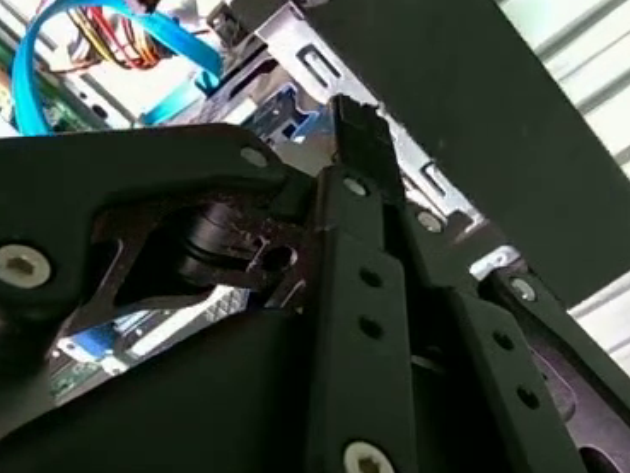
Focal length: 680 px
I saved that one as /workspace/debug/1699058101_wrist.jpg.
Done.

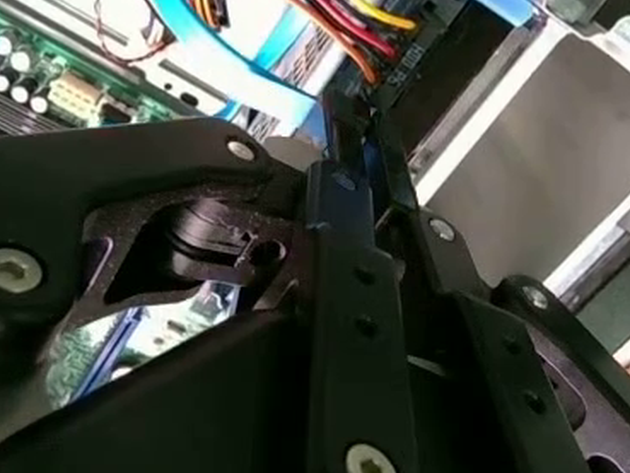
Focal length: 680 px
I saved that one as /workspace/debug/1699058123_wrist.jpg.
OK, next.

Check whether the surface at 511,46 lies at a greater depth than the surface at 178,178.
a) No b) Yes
b

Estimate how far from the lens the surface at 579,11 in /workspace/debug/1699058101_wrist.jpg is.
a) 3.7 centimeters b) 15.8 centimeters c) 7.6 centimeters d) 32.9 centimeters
d

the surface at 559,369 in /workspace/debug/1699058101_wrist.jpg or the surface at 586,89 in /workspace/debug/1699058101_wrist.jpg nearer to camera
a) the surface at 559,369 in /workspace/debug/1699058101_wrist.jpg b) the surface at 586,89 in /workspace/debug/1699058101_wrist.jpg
a

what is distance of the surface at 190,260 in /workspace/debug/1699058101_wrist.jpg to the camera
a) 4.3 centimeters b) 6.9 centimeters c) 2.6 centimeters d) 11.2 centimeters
d

